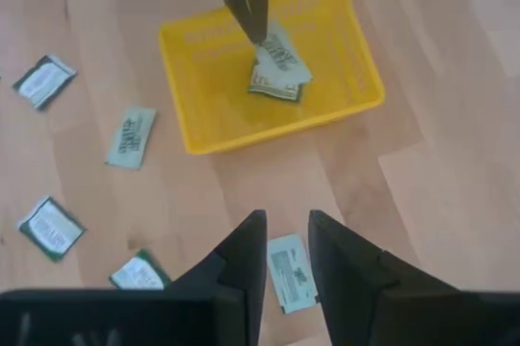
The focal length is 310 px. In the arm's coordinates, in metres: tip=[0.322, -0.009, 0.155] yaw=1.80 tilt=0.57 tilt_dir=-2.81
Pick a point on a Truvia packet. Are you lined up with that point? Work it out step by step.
Truvia packet: pixel (49, 76)
Spot straight below the gripper: (278, 232)
Offset right in the image ≈ -0.224 m
Offset up in the image ≈ 0.151 m
Image right, in the arm's axes = (cos(yaw), sin(yaw)) = (cos(1.80), sin(1.80)) = (-0.227, 0.974)
Image up, in the arm's axes = (-sin(yaw), cos(yaw)) = (-0.974, -0.227)
Move = offset right × image right + offset up × image up = -0.224 × (-0.227, 0.974) + 0.151 × (-0.974, -0.227) = (-0.096, -0.252) m
Goal = tip + move = (0.322, -0.009) + (-0.096, -0.252) = (0.226, -0.261) m
Distance to move = √((-0.096)² + (-0.252)²) = 0.270 m
Lined up (within 0.02 m)? 0.270 ≥ 0.02, so no
